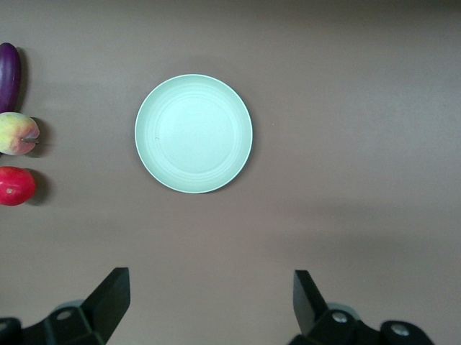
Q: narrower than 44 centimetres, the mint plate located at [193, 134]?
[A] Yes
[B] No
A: A
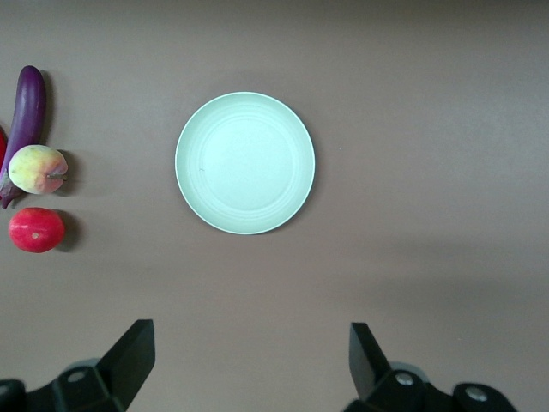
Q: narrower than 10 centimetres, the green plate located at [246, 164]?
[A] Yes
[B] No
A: B
